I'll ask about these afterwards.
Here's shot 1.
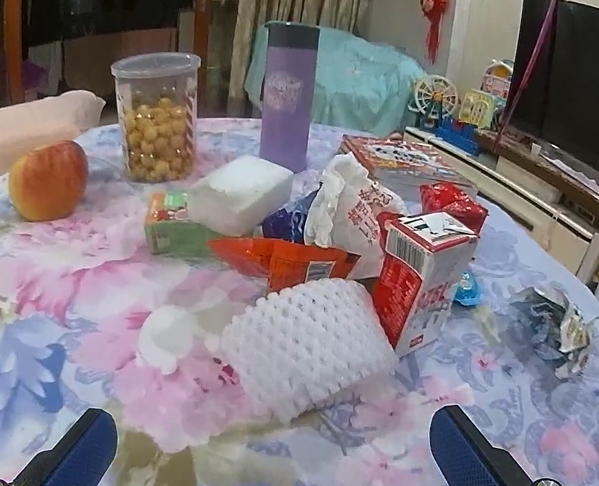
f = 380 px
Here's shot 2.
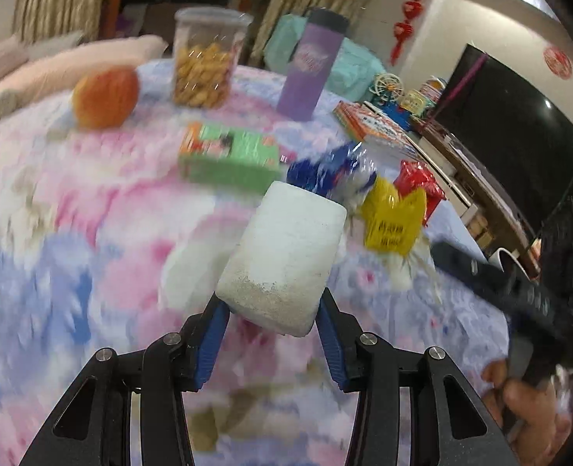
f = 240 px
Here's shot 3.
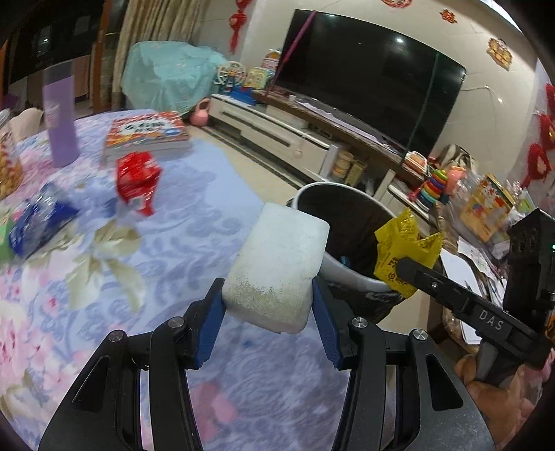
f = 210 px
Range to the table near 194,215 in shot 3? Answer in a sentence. I'd say 24 cm.
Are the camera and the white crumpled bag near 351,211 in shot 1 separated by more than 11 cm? yes
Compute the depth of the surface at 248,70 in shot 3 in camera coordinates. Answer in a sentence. It's about 152 cm away.
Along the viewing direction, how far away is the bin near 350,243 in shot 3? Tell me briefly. Looks like 39 cm.
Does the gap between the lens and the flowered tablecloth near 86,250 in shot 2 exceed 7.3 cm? yes
